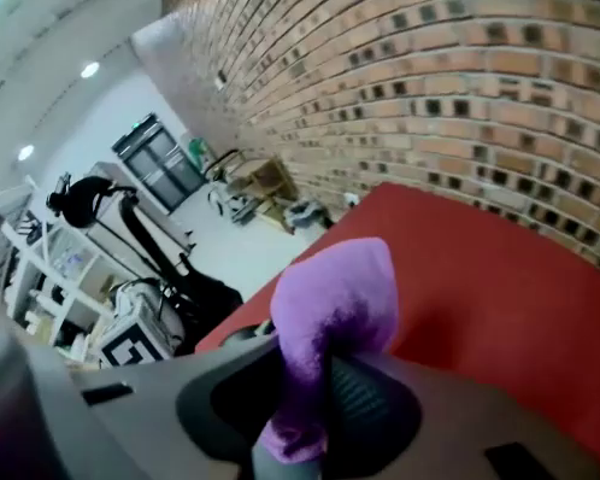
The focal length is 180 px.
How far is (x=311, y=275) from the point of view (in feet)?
0.328

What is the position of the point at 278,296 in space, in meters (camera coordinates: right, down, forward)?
(-0.012, 0.032, 0.100)

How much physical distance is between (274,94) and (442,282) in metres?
1.130

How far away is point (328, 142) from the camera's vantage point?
0.795m

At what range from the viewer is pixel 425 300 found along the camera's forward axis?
0.222 meters

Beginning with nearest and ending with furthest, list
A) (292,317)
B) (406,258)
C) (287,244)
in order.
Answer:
(292,317) < (406,258) < (287,244)

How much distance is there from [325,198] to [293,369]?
115.4cm

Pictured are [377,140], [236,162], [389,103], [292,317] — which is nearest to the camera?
[292,317]

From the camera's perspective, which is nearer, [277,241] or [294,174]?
[294,174]

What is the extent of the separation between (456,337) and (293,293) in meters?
0.237

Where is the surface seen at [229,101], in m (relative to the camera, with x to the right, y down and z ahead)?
(-0.642, -1.255, 1.363)

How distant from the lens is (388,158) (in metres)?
0.587

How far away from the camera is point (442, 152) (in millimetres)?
407

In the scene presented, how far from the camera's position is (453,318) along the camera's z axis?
0.615ft

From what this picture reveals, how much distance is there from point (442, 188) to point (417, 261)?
1.252ft

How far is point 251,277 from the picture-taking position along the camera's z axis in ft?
4.780

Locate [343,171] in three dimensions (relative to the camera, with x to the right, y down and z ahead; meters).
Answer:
(0.215, -0.336, 0.846)

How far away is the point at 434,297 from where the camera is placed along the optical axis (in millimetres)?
219

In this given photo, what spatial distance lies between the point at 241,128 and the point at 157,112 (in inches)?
153.70

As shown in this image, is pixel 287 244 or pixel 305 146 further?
pixel 287 244

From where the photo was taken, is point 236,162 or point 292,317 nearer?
point 292,317

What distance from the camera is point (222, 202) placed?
2078mm

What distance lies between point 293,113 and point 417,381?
1075 millimetres
